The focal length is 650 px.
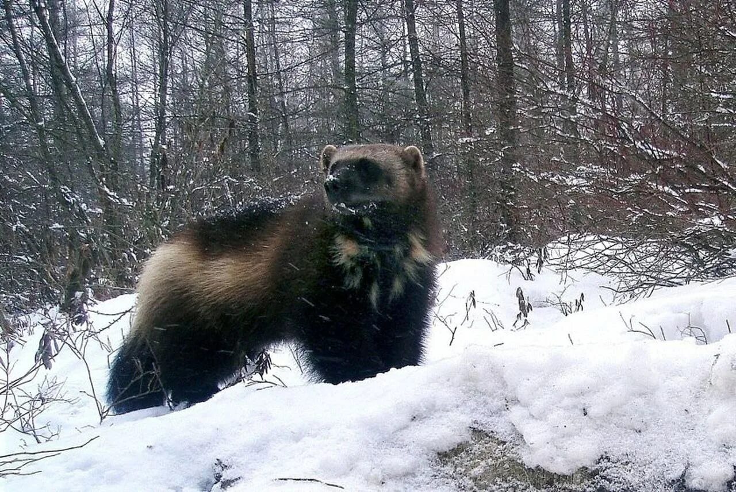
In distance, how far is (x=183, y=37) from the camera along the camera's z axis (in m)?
11.8

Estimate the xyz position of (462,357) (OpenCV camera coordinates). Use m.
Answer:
(0.24, 0.29, 1.67)

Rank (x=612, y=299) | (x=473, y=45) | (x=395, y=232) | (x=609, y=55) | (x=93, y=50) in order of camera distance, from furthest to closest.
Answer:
(x=93, y=50)
(x=473, y=45)
(x=609, y=55)
(x=612, y=299)
(x=395, y=232)

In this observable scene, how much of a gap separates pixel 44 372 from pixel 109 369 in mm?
796

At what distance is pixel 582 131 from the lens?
6254mm

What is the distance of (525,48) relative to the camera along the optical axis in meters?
6.99

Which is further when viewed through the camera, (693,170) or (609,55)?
(609,55)

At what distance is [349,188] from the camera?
3.36m

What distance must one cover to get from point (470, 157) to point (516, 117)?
1238 millimetres

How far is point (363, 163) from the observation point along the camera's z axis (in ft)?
11.7

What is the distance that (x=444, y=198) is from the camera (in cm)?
1016

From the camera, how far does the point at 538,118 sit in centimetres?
697

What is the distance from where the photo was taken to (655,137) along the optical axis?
4.26 metres

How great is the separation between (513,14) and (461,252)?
4799 millimetres

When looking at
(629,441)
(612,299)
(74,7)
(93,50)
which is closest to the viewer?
(629,441)

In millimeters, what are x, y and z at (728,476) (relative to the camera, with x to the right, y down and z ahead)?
(683, 438, 1239)

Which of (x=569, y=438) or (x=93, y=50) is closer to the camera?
(x=569, y=438)

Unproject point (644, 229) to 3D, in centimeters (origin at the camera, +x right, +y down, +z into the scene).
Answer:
(181, -11, 428)

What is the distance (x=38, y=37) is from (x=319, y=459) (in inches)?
521

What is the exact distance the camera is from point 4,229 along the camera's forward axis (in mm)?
9984

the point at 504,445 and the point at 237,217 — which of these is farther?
the point at 237,217

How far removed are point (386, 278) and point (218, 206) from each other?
4.64m

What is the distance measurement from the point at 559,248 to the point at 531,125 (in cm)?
356
